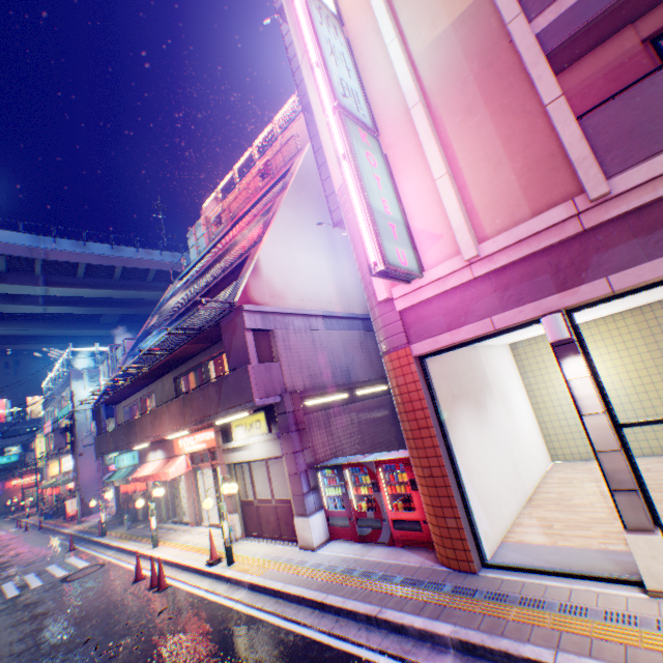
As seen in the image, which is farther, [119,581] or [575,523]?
[119,581]

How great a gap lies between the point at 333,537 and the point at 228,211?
20.1m

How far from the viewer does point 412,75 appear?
7133 millimetres

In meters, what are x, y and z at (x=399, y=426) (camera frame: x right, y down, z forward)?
(2.89, 4.04, 14.12)

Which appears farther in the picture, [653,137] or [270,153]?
[270,153]

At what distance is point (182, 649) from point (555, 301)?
9530 millimetres

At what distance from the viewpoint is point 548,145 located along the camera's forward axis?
555 cm

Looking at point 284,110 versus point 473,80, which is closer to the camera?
point 473,80

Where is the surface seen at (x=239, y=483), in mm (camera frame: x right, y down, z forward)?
(-3375, 5587, 12203)

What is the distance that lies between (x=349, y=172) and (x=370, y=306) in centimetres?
309

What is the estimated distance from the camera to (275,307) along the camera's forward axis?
11.1 m

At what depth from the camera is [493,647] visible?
4492 mm

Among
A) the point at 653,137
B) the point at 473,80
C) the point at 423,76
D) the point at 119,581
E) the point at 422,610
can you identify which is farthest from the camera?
the point at 119,581

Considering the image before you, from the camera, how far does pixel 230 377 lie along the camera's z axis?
34.2ft

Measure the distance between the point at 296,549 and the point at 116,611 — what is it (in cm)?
498

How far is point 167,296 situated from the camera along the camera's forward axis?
1016 inches

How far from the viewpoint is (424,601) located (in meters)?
5.82

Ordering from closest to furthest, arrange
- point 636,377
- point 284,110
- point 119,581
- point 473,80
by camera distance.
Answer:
point 473,80 → point 636,377 → point 119,581 → point 284,110

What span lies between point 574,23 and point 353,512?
1092 cm

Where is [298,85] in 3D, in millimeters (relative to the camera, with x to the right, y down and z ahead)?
(-1150, -8674, 11688)

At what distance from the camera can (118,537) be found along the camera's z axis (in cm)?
1681

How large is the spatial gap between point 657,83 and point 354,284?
11326 mm

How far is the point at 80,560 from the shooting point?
14930mm
